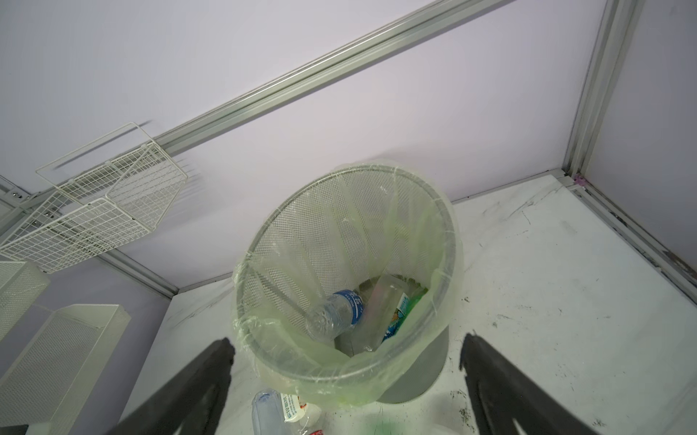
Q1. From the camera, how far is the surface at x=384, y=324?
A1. 44.2 centimetres

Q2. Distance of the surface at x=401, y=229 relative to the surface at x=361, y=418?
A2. 30.0 centimetres

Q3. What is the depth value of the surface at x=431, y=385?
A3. 39.6 centimetres

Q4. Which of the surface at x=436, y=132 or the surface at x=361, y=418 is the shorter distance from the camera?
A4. The surface at x=361, y=418

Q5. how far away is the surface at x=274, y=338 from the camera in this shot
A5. 23.3 centimetres

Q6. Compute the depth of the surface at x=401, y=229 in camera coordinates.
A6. 39.7 centimetres

